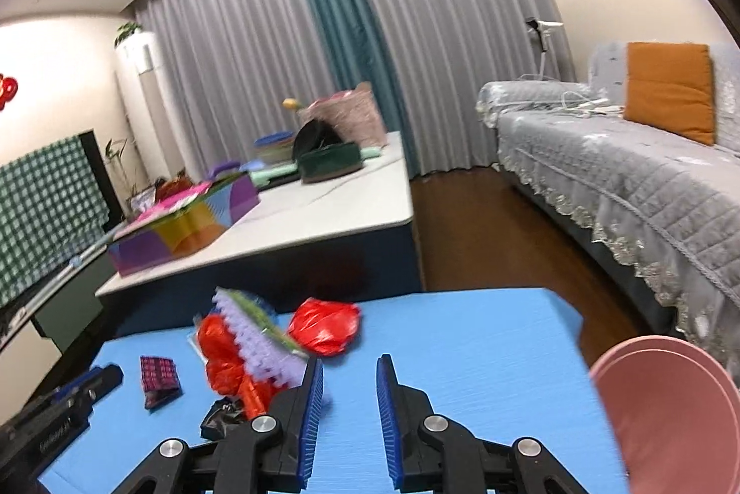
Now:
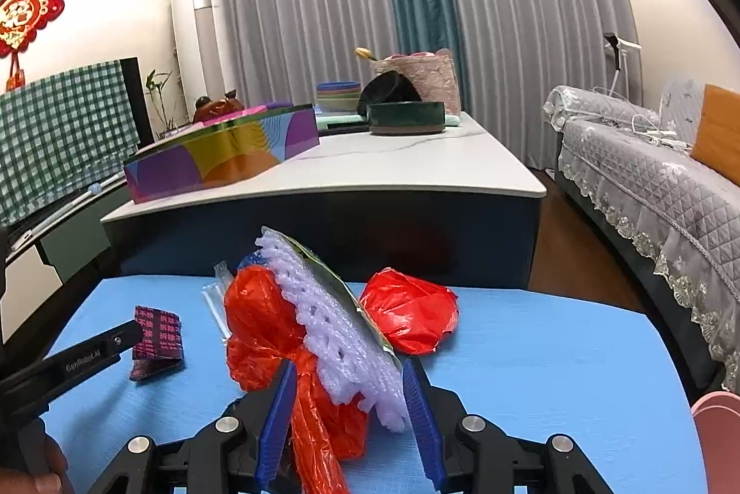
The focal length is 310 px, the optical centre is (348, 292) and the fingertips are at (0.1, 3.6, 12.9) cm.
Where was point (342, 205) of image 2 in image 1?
[270, 260]
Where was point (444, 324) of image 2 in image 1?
[346, 331]
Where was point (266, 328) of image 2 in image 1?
[225, 352]
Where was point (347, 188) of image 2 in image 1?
[271, 247]
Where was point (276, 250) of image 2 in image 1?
[225, 302]
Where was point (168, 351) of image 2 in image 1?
[169, 383]
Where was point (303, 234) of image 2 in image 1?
[251, 284]
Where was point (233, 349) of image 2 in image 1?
[210, 370]
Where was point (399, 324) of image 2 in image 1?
[314, 336]
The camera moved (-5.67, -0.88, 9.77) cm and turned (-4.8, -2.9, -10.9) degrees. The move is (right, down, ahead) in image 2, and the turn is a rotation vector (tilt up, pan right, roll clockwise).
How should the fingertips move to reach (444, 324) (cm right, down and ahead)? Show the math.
Match in image 1: (346, 331)
Lens distortion: small
Corrected for the turn = (346, 331) rotated by (4.8, 2.9, 10.9) degrees = (357, 305)
Shift in x = 357 - 444 = -87 px
Pixels from centre = 357 - 348 = 9 px
Depth = (focal length × move right - pixels from centre × move ahead) / shift = (310 × (-5.67) - 9 × 9.77) / (-87) = (-1757.7 - 87.93) / (-87) = -1845.63 / (-87) = 21.2 cm
Right of the camera ≈ 6.8 cm
Down from the camera ≈ 2.3 cm
From the fingertips = (right, down, depth) - fingertips = (6.8, 2.3, 21.2) - (0.1, 3.6, 12.9) = (6.7, -1.3, 8.3) cm
Between the fingers? no
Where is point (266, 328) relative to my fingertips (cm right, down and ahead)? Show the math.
Match in image 1: (225, 352)
Lens distortion: too large to triangulate
Estimated depth ≈ 16.1 cm
Right of the camera = (x - centre x) × depth / focal length = (266 - 348) × 16.1 / 310 = -4.3 cm
Down from the camera = (y - centre y) × depth / focal length = (328 - 292) × 16.1 / 310 = 1.9 cm
From the fingertips = (right, down, depth) - fingertips = (-4.3, 1.9, 16.1) - (0.1, 3.6, 12.9) = (-4.4, -1.7, 3.2) cm
Between the fingers? no
